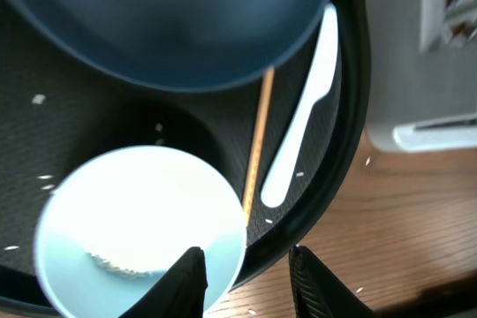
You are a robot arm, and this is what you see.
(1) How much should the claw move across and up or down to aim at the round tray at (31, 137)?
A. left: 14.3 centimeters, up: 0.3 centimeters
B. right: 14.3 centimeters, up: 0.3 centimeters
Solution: A
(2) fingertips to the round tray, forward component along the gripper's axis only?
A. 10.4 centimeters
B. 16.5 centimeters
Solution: A
